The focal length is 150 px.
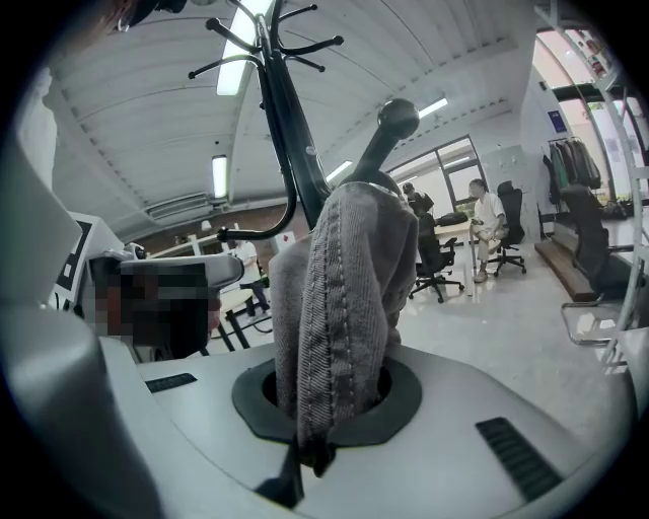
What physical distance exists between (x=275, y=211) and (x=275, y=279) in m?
4.619

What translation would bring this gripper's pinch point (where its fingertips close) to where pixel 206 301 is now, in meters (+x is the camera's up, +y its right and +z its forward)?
(0.012, -0.109, 0.013)

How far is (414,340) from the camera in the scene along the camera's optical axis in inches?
46.88

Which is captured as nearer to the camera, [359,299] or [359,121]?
[359,299]

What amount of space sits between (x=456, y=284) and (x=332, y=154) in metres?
3.357

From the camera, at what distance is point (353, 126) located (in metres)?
2.303

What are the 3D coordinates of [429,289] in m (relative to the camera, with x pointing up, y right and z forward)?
(-0.438, 1.387, 1.885)

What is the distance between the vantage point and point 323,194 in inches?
6.28

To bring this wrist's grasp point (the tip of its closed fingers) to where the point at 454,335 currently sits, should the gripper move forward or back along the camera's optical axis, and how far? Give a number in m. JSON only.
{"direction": "forward", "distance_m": 0.909}

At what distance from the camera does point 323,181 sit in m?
0.160

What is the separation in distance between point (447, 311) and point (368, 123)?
3087mm

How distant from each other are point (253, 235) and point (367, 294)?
17.1cm

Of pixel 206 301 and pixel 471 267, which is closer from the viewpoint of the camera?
pixel 206 301

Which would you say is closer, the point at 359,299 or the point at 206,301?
the point at 359,299

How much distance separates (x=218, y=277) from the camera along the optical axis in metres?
0.111

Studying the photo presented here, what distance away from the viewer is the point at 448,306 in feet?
4.549

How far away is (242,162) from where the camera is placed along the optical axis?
7.757 feet

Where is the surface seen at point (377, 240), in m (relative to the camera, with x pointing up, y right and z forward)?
(0.009, 0.026, 0.079)

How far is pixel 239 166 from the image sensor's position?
8.006 ft

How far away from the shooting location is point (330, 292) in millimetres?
65

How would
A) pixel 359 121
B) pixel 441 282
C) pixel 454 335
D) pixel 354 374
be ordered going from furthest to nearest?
pixel 359 121, pixel 441 282, pixel 454 335, pixel 354 374

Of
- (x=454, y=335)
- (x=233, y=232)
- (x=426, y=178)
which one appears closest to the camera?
(x=233, y=232)

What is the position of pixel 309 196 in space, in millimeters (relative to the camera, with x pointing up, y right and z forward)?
(69, -22, 164)

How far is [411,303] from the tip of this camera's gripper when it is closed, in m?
2.018

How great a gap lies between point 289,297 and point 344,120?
122.84 inches

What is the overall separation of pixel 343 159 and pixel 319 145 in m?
0.876

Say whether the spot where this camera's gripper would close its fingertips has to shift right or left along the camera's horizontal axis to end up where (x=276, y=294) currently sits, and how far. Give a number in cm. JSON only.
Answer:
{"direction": "left", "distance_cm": 2.2}
